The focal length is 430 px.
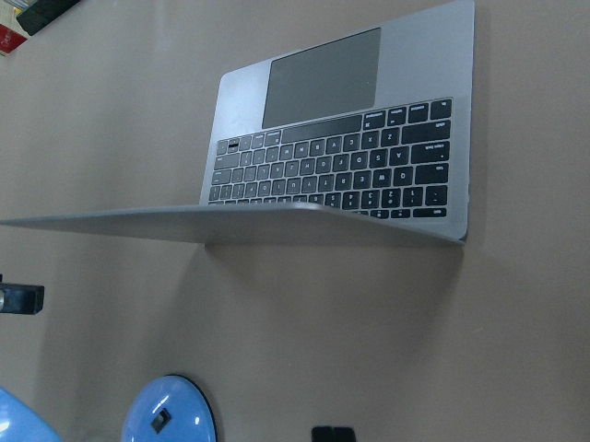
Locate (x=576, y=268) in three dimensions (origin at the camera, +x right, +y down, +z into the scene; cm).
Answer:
(18.4, 3.2, 27.9)

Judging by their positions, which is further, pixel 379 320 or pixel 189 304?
pixel 189 304

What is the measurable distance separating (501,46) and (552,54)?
40 mm

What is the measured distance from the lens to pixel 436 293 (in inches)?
12.89

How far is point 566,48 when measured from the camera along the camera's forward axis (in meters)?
0.31

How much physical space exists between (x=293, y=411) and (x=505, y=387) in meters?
0.18

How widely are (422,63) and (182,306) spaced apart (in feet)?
1.18

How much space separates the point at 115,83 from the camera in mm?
718

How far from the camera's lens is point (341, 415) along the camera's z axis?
1.146 ft

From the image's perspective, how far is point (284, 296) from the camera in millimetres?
411

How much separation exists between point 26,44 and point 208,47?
742 millimetres

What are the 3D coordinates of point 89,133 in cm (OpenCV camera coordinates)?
(-35.3, -14.7, 73.0)

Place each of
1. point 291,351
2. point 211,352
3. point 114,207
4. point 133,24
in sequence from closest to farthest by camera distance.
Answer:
1. point 291,351
2. point 211,352
3. point 114,207
4. point 133,24

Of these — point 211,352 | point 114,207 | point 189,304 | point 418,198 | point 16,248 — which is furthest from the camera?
point 16,248

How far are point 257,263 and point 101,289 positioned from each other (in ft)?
0.93

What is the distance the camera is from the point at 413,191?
34.7 cm

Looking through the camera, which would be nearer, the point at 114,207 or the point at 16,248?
the point at 114,207

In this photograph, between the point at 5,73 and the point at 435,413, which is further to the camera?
the point at 5,73

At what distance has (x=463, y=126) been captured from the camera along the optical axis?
1.102 feet

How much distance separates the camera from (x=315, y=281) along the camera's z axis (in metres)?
0.39

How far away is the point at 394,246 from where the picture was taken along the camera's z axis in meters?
0.36

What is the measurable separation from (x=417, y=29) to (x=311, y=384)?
0.33 metres

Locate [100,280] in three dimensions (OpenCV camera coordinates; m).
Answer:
(-0.277, 0.086, 0.604)
